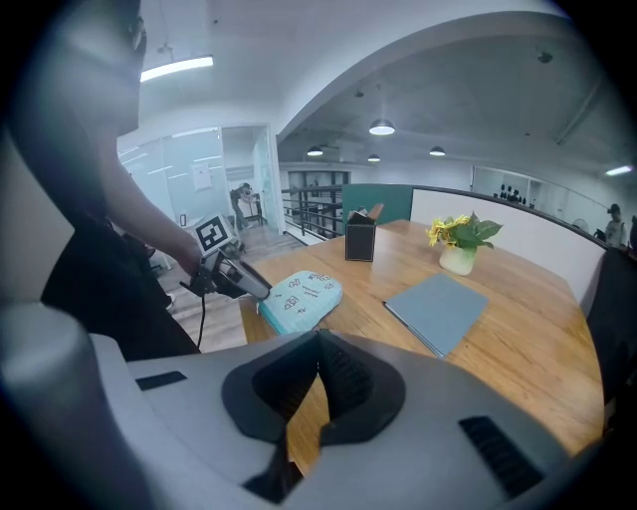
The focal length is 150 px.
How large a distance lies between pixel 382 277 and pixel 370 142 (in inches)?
224.35

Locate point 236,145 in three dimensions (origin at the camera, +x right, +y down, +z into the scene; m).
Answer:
(-1.881, -2.471, 2.697)

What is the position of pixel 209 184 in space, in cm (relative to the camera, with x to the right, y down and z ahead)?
(-211.5, -135.6, 235.3)

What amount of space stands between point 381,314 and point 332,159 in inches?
212.60

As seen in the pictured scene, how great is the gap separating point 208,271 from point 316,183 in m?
5.226

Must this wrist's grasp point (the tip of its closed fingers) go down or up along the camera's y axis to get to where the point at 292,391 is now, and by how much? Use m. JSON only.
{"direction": "down", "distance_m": 0.032}

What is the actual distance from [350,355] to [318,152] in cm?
518.0

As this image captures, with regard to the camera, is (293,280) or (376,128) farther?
(376,128)

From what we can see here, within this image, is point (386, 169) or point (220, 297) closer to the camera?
point (220, 297)

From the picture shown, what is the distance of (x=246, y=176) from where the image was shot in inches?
132.44

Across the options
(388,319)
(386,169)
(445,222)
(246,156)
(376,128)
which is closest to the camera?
(388,319)

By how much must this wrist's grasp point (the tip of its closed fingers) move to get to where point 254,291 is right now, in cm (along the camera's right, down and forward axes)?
(-12.1, 1.7, 17.0)

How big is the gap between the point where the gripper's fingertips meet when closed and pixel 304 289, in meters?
0.184

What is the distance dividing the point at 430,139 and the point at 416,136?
0.437 m

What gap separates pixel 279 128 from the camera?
89.42 inches

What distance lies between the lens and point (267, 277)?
0.416 metres

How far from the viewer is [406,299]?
285mm

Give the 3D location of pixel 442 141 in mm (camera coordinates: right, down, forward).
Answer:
(3615, -3353, 3063)

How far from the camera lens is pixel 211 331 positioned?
1.051m

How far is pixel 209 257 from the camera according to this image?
23.3 cm

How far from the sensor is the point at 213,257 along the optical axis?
0.235m

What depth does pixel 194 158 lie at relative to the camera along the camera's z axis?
6.618 ft

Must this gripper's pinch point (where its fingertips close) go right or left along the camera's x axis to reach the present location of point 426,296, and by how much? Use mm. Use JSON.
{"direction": "right", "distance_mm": 239}

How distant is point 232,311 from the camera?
4.196 ft

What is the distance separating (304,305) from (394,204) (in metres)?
0.999

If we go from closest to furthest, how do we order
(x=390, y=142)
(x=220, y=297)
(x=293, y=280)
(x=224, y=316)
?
(x=293, y=280) → (x=224, y=316) → (x=220, y=297) → (x=390, y=142)

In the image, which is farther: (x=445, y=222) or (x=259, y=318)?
(x=445, y=222)
